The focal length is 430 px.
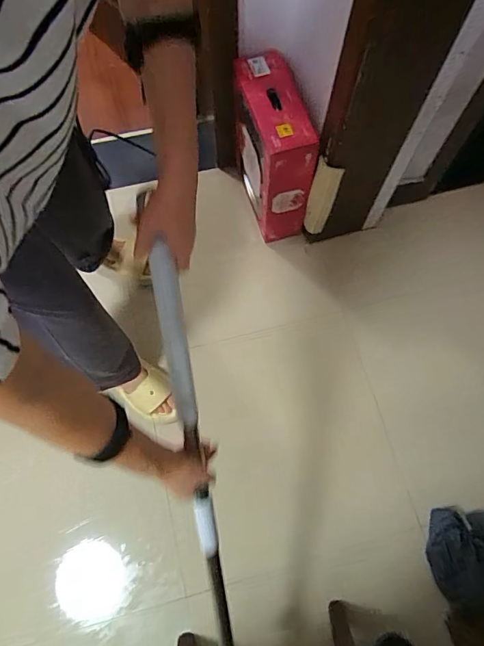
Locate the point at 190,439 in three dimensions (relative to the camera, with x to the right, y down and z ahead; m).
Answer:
(-0.071, 0.160, 0.586)

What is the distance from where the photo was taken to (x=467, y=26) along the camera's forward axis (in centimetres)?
76.4

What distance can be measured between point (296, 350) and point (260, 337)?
0.390 ft

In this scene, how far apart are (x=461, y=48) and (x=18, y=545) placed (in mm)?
1493

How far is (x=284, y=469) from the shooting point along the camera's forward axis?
1198mm

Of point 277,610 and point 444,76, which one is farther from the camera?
point 277,610

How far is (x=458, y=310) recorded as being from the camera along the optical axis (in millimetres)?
1447

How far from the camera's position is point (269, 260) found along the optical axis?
4.542 feet

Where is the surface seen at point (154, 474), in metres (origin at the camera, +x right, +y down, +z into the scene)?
(-0.104, 0.178, 0.503)

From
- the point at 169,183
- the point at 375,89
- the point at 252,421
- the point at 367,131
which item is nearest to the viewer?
the point at 169,183

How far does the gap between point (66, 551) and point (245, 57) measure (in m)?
1.352

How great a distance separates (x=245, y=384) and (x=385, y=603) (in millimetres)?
653

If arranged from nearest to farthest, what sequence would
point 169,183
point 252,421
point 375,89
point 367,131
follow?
point 169,183 < point 375,89 < point 367,131 < point 252,421

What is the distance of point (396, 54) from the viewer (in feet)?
2.569

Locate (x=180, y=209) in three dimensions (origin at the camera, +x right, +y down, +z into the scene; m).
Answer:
(-0.067, -0.123, 0.463)

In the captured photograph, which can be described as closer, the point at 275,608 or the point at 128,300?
the point at 275,608

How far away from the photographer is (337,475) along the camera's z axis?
1166mm

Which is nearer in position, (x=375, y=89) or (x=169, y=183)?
(x=169, y=183)

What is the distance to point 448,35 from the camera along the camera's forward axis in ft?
2.550

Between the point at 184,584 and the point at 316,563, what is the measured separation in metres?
0.331

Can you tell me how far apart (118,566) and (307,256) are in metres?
1.041

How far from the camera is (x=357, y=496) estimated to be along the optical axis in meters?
1.134

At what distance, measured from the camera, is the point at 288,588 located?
104.5 centimetres
